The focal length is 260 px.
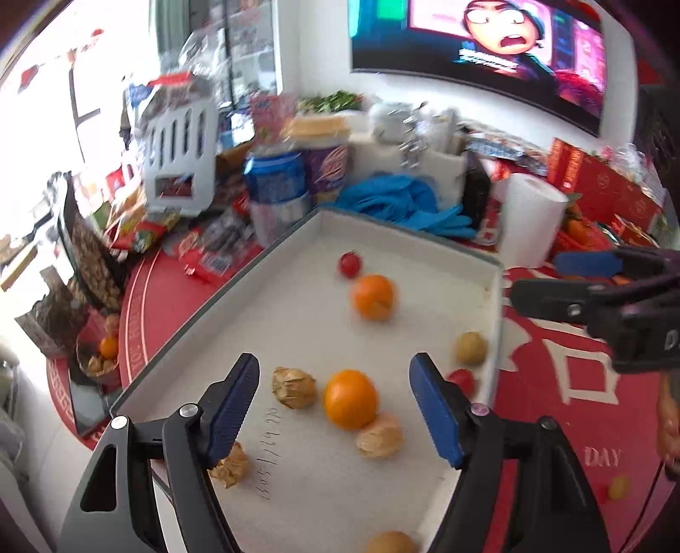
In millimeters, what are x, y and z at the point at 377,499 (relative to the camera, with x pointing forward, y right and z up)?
(115, 26, -123)

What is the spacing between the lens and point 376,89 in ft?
4.80

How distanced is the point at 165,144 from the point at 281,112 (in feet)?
0.50

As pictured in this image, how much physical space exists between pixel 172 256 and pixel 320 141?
0.23m

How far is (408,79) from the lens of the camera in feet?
4.37

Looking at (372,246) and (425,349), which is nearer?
(425,349)

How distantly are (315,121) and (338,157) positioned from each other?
0.163ft

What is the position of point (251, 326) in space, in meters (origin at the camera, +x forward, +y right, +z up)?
(0.210, -0.069, -0.031)

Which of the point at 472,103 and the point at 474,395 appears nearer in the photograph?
the point at 474,395

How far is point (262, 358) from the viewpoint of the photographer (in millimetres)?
189

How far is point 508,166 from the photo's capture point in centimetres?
112.1

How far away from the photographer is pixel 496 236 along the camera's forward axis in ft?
0.93

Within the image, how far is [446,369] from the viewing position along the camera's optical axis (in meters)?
0.18

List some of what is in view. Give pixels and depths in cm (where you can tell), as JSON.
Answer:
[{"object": "red worktop", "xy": [571, 421]}, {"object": "cherry tomato", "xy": [349, 264], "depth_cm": 24.2}, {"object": "orange", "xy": [351, 399], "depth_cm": 13.5}, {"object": "white tray", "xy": [404, 238], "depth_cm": 25.7}]

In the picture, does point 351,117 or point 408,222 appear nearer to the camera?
point 408,222

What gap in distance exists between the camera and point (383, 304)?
19.8 centimetres

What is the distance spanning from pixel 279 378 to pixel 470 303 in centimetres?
18.4

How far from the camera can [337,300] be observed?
0.23 metres
